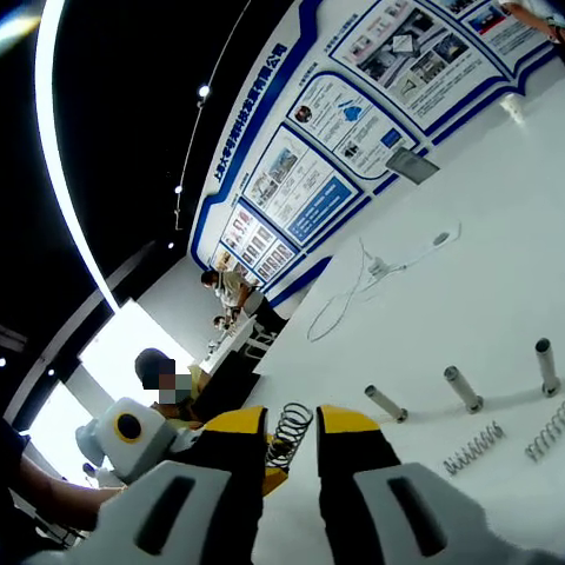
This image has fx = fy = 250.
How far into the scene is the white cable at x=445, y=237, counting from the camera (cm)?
41.2
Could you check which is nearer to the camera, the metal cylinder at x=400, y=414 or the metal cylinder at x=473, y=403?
metal cylinder at x=473, y=403
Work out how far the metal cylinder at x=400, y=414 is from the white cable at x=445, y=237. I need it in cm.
35.9
